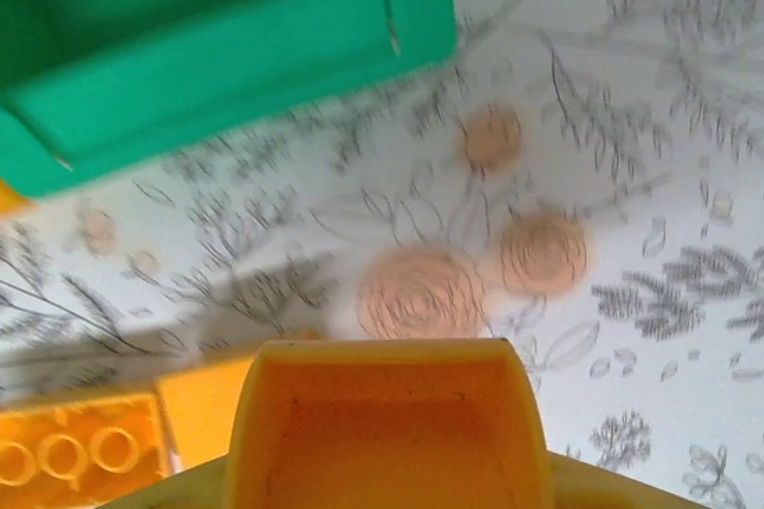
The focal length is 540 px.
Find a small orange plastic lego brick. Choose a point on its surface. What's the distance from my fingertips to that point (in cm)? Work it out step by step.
Where the fingertips would meet: pixel (386, 468), depth ≈ 9.3 cm
Small orange plastic lego brick: pixel (75, 450), depth ≈ 16.0 cm
Ahead = object depth - fingertip depth = 16.0 - 9.3 = 6.7 cm
Right of the fingertips ≈ -9.2 cm
Down from the fingertips ≈ 2.0 cm
Total distance = √(ahead² + right² + down²) = √(6.7² + (-9.2)² + 2.0²) = 11.6 cm
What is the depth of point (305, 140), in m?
0.17
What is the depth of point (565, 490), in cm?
7.0
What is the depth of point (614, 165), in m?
0.17
